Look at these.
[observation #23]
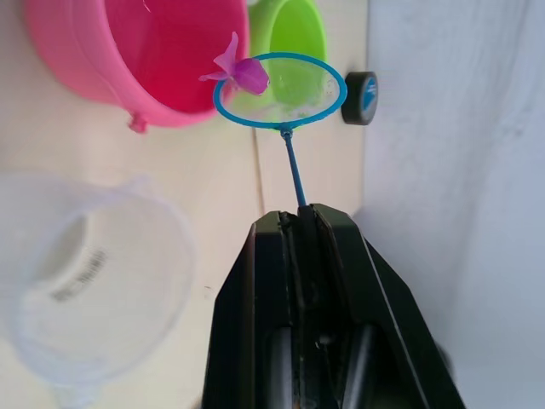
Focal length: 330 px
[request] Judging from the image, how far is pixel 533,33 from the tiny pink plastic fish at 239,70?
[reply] 0.534 meters
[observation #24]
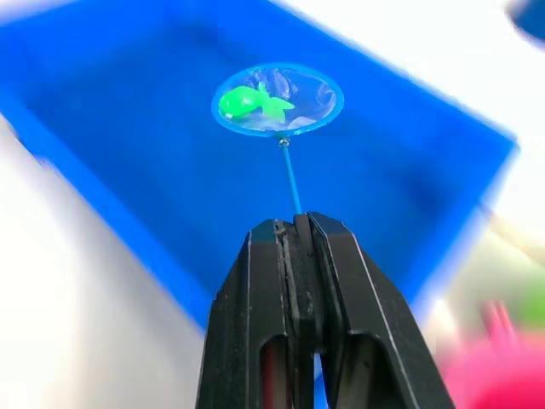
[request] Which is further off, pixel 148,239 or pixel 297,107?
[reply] pixel 297,107
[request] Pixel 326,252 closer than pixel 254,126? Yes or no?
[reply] yes
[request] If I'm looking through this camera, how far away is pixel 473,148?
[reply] 0.220 meters
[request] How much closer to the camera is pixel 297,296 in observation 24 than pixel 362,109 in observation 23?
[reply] 0.459 meters
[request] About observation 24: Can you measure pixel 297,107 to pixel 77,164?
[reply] 0.131 meters
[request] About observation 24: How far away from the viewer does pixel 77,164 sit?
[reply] 0.175 meters
